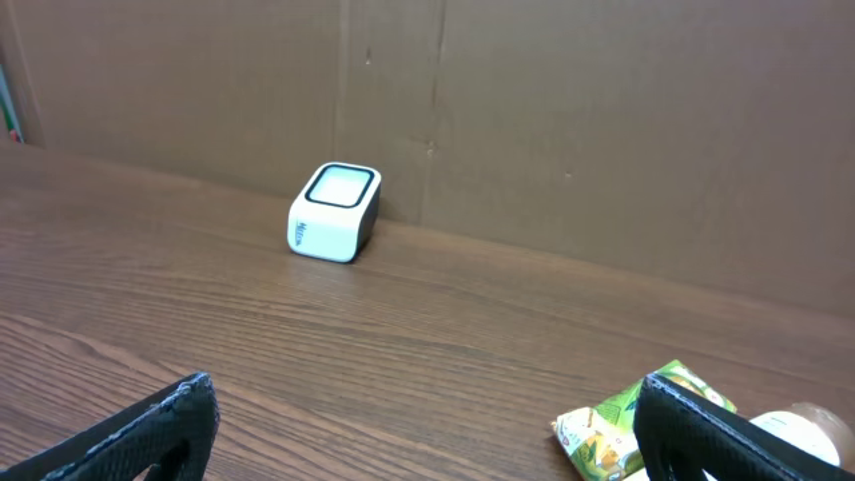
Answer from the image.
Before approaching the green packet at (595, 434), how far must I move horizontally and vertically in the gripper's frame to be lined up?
right: 0.109 meters, down: 0.158 meters
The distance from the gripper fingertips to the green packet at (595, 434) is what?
0.231 meters
